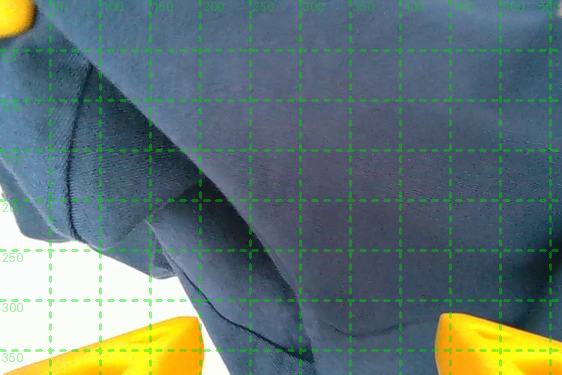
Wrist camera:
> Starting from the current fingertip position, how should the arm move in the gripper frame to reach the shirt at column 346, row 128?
right 0.8 centimeters, up 3.9 centimeters, forward 4.0 centimeters
